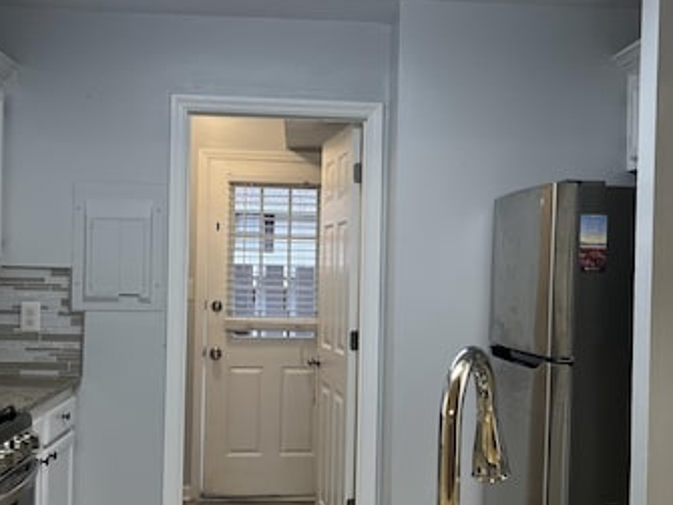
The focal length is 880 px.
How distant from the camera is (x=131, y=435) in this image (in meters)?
3.48

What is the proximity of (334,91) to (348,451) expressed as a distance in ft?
4.79

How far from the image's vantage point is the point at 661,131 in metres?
2.30

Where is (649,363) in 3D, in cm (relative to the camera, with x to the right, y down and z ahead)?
(81, 29, 228)

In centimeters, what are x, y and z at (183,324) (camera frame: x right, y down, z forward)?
(-62, 29, 356)

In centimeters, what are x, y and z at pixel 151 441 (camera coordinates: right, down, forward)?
(-73, 75, 348)

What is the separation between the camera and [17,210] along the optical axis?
3495mm

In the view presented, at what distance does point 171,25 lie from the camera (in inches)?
138

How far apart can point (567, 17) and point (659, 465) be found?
1788mm

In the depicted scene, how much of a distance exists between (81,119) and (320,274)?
143 cm

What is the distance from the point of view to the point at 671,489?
2272 millimetres

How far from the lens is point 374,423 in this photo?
3499 millimetres

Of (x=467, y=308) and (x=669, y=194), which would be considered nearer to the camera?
(x=669, y=194)

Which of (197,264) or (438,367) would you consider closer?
(438,367)

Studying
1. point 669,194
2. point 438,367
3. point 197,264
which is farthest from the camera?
point 197,264

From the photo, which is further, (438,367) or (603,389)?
(438,367)

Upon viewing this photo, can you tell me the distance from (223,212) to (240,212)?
0.31 ft

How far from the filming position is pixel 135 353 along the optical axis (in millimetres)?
3490

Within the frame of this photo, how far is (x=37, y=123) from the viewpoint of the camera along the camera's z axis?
3.49 m

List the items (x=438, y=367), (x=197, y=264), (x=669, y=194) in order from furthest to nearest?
(x=197, y=264)
(x=438, y=367)
(x=669, y=194)

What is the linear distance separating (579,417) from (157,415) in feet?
5.57

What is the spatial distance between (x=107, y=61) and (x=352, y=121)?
998mm

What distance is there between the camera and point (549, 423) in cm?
260
